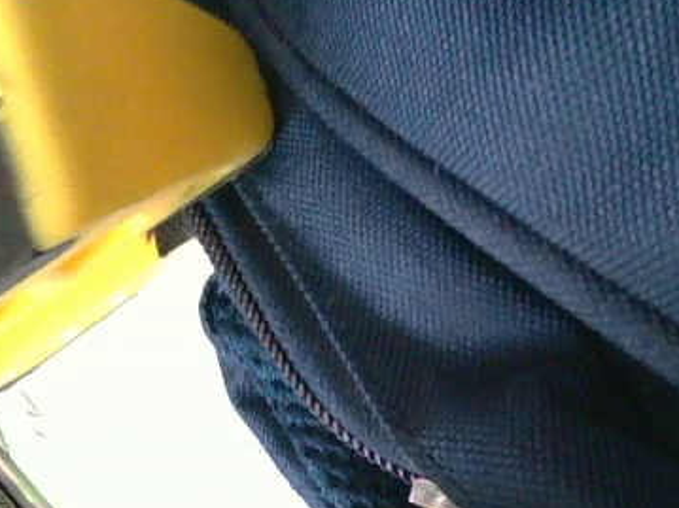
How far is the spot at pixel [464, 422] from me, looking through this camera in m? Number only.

0.073

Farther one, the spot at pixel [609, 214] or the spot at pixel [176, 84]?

spot at pixel [176, 84]

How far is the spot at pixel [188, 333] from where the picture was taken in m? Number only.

0.221

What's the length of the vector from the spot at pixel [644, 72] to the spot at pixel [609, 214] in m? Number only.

0.012

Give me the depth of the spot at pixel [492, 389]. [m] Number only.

0.074

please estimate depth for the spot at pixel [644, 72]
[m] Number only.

0.056

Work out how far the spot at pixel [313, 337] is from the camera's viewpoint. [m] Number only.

0.094

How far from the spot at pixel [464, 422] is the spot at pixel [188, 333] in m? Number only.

0.158

